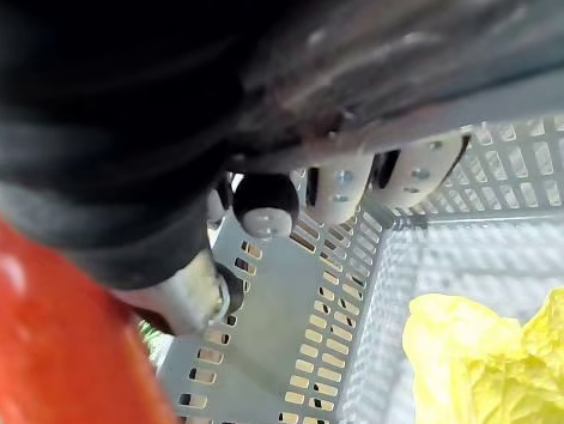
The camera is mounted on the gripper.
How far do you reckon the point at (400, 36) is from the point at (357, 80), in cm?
Approximately 0.9 cm
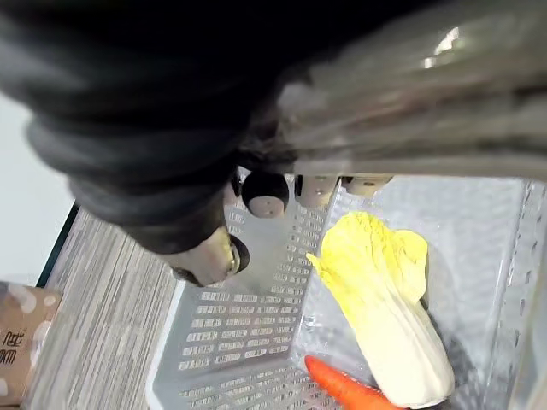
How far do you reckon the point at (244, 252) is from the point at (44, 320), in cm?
Approximately 152.4 cm
